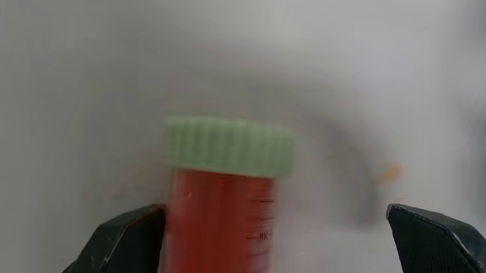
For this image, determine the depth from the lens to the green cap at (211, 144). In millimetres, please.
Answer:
around 82mm
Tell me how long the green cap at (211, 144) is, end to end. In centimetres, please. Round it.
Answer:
around 4cm
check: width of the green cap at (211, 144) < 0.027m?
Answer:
yep
